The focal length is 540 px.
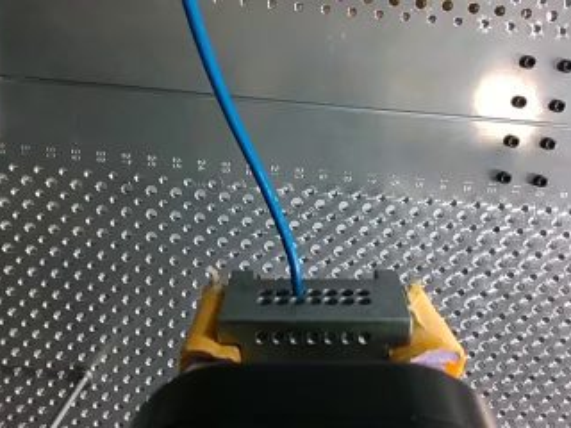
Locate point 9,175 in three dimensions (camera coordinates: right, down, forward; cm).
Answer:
(-22.3, -3.1, 44.7)

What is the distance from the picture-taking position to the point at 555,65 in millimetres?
410

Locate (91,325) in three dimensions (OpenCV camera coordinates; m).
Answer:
(-0.172, 0.100, 0.485)

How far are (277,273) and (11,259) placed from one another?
22.6cm

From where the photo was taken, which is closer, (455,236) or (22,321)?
(455,236)

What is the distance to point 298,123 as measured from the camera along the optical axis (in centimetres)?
42.8

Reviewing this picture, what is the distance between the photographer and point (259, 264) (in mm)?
463

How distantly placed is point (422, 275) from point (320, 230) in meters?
0.10

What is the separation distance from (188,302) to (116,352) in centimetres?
8.4

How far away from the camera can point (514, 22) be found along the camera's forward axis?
402mm

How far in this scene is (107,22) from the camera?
0.41m

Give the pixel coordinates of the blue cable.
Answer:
[248,150]

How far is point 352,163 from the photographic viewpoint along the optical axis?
1.431 ft

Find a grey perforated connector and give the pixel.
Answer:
[314,304]

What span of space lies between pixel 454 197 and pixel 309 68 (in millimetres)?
158

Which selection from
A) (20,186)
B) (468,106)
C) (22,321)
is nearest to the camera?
(468,106)

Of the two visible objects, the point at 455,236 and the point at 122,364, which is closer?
the point at 455,236

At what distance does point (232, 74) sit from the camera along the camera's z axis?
420 mm

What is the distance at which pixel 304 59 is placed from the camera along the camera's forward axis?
415 mm
